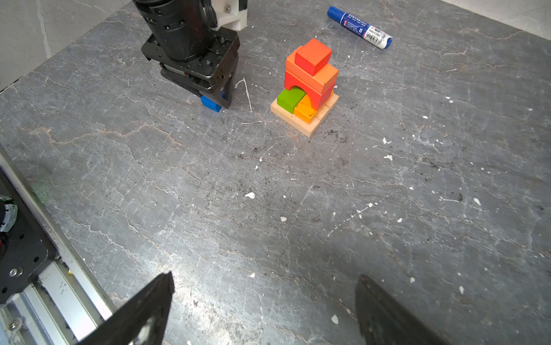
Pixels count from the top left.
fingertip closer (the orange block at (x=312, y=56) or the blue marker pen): The orange block
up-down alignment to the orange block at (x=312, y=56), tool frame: Up: 98 mm
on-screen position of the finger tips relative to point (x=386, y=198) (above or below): Below
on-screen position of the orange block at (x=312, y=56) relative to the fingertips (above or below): Above
